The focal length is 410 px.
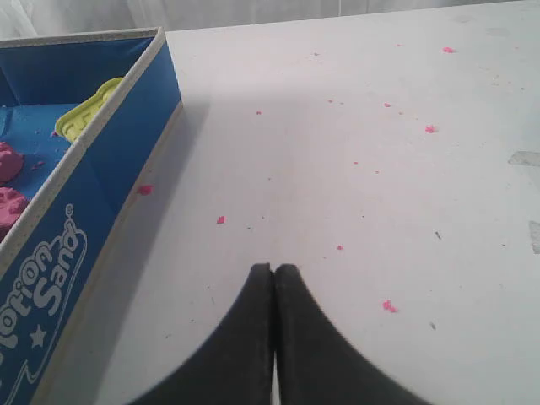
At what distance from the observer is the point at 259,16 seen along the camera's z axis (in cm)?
68.2

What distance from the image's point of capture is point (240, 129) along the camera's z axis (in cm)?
40.2

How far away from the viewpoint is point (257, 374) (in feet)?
0.219

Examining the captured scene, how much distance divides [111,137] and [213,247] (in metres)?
0.103

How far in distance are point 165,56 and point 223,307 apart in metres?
0.247

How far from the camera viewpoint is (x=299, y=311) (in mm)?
88

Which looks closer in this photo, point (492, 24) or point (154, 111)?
point (154, 111)

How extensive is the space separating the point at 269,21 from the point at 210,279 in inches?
21.08

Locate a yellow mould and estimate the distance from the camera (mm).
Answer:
(84, 111), 392 mm

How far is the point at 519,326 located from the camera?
225 mm

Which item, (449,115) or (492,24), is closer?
(449,115)

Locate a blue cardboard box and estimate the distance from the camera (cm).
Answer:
[102, 197], 27.9 cm

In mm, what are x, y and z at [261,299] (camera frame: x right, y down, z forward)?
(-2, 26, 94)

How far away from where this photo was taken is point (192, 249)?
286 mm

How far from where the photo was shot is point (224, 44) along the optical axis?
580 millimetres

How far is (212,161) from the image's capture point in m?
0.364

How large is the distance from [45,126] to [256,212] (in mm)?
263

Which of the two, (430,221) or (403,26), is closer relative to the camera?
(430,221)

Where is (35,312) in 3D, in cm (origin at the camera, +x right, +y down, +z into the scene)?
(-11.6, 6.4, 20.8)
